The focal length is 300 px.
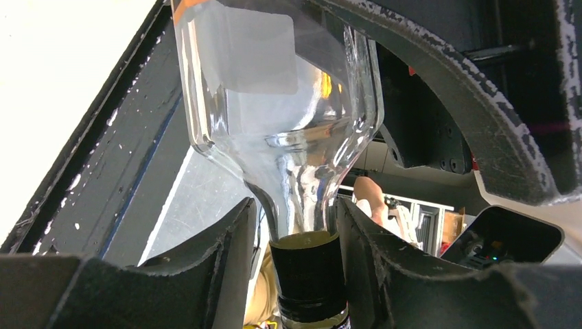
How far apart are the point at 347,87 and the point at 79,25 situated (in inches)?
9.30

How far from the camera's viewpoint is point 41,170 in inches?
8.55

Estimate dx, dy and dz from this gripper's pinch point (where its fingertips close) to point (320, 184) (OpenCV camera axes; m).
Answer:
(0.009, -0.012, -0.043)

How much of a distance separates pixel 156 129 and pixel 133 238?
118mm

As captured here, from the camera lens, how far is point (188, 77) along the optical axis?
0.10 metres

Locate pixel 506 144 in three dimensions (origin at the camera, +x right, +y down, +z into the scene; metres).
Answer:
(0.049, -0.005, 0.069)

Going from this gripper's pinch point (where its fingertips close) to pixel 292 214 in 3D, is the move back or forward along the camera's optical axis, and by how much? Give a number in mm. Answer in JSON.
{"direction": "back", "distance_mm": 42}

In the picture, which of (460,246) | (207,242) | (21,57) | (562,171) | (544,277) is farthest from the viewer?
(21,57)

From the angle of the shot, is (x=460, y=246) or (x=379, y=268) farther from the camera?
(x=460, y=246)

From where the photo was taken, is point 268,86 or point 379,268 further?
point 268,86

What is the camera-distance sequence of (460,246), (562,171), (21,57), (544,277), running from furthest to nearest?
1. (21,57)
2. (460,246)
3. (562,171)
4. (544,277)

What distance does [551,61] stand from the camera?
0.06 m

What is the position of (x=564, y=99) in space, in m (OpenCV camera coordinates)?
(0.058, -0.014, 0.063)

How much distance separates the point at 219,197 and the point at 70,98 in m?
0.28

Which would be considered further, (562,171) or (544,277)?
(562,171)

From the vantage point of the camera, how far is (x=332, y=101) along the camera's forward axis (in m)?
0.10

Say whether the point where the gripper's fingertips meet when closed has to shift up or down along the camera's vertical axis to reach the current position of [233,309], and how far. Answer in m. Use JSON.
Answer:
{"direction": "down", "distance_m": 0.026}

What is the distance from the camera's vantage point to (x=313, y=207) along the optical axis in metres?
0.11

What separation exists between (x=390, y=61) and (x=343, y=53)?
2.41 inches

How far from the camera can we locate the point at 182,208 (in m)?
0.39

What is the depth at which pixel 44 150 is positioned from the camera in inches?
8.52

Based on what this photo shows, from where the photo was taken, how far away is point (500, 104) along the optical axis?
0.218 feet

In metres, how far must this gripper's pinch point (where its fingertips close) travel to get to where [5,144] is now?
0.20

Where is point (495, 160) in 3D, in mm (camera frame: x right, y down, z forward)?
(51, -1, 76)

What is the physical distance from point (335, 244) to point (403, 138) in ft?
0.24

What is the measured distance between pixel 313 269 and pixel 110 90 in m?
0.25

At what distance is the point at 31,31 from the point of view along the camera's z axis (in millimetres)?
196
